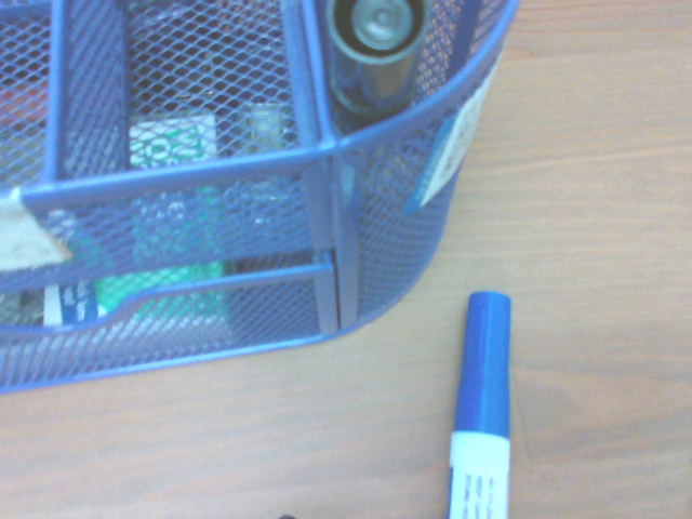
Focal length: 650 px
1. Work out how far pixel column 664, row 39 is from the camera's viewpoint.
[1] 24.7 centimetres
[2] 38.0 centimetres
[1] 24.7 centimetres
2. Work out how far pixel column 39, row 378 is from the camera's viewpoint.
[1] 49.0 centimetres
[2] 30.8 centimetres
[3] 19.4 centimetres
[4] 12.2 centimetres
[3] 19.4 centimetres
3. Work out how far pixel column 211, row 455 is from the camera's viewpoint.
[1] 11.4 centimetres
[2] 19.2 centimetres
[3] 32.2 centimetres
[2] 19.2 centimetres
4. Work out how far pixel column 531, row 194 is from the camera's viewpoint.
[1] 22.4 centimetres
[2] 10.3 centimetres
[1] 22.4 centimetres
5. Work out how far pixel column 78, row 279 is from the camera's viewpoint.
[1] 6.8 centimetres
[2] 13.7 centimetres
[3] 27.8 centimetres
[2] 13.7 centimetres
